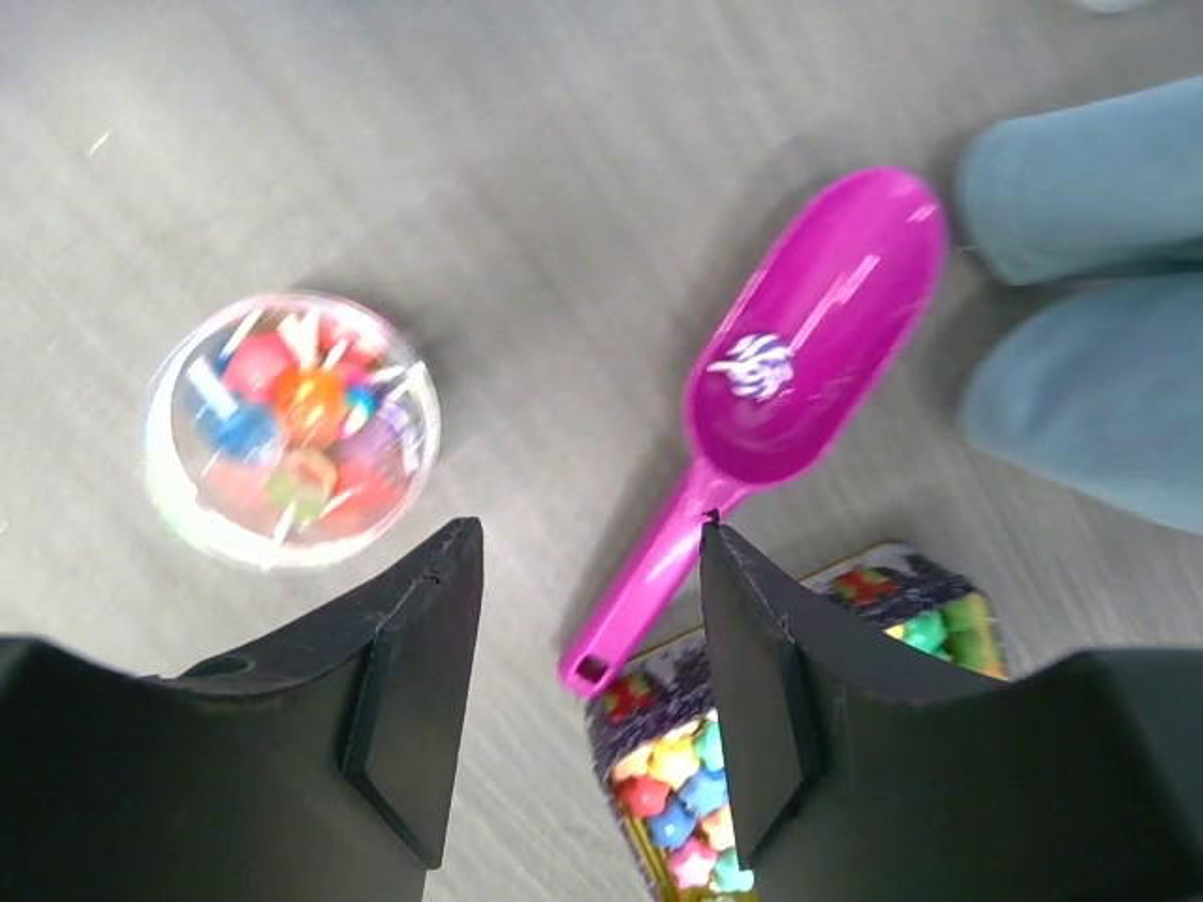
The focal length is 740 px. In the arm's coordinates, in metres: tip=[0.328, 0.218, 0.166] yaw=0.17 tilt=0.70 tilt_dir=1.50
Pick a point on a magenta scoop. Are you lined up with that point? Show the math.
Magenta scoop: at (841, 290)
Going straight down, the gripper lands at: (524, 424)
Error right in the image ≈ 0.113 m
Error up in the image ≈ 0.053 m
Image right, in the arm's axes = (cos(yaw), sin(yaw)) = (cos(0.17), sin(0.17)) = (0.986, 0.169)
Image up, in the arm's axes = (-sin(yaw), cos(yaw)) = (-0.169, 0.986)
Move = error right * image right + error up * image up = 0.113 * (0.986, 0.169) + 0.053 * (-0.169, 0.986) = (0.102, 0.071) m
Target = tip + move = (0.328, 0.218) + (0.102, 0.071) = (0.430, 0.289) m
Length of the move = sqrt(0.102^2 + 0.071^2) = 0.124 m
Lined up (within 0.02 m)? 0.124 >= 0.02, so no
